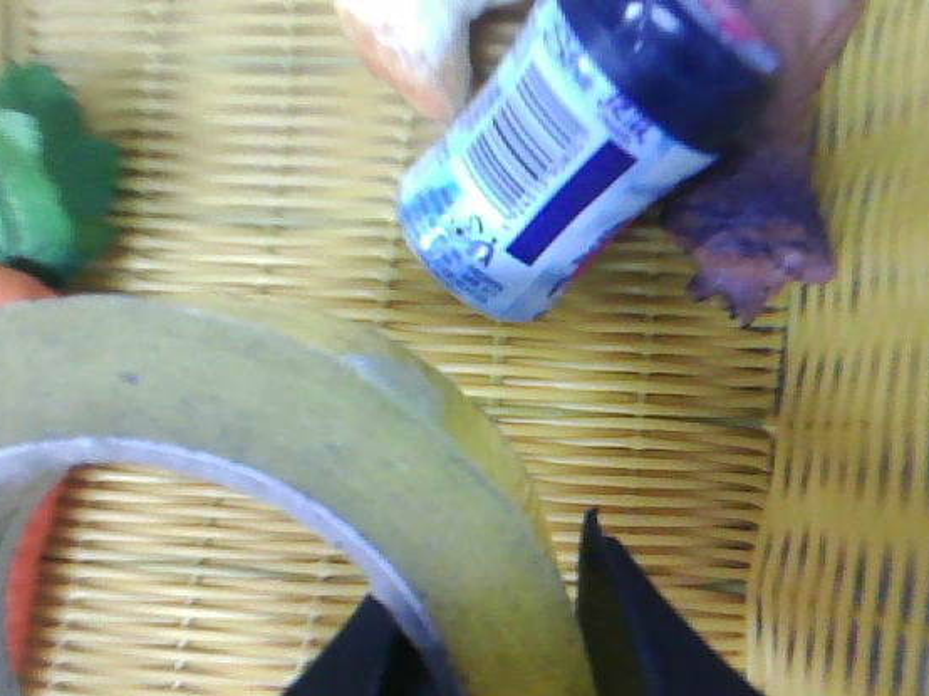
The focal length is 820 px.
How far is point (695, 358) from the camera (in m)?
0.228
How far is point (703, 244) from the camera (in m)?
0.203
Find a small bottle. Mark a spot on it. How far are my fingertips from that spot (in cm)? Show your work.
Where the fingertips would meet: pixel (514, 609), depth ~ 11.7 cm
Small bottle: pixel (616, 99), depth ~ 15.9 cm
Forward = object depth - fingertip depth = 15.9 - 11.7 = 4.2 cm
Right of the fingertips ~ 2.1 cm
Down from the fingertips ~ -8.6 cm
Distance = sqrt(forward**2 + right**2 + down**2) = sqrt(4.2**2 + 2.1**2 + (-8.6)**2) = 9.8 cm
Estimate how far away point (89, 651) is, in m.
0.226
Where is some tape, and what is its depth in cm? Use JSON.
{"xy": [306, 415], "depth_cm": 8.3}
